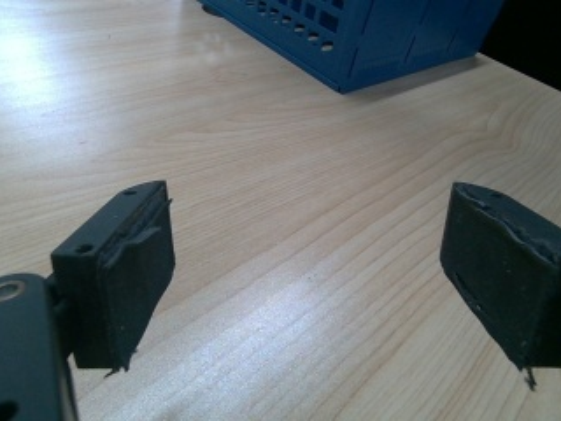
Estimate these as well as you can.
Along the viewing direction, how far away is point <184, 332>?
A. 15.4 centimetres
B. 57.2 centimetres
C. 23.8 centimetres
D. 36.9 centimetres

A

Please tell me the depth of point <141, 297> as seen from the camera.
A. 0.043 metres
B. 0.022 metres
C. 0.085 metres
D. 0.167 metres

C

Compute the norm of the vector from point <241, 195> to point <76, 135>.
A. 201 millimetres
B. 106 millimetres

B

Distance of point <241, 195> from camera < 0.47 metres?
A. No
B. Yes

B

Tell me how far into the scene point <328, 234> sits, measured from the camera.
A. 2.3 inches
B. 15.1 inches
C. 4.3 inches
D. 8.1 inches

D

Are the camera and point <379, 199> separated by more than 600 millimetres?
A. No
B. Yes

A

